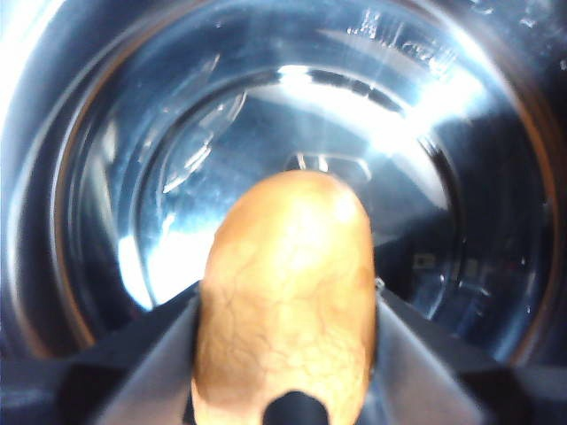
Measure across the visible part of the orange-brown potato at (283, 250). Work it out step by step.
True span ≈ 6.4 cm
Endpoints: (283, 173), (283, 394)
Span in pixels = 394 - 173 = 221 px
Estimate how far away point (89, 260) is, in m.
0.179
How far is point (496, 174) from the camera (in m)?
0.180
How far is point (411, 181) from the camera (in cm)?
20.0
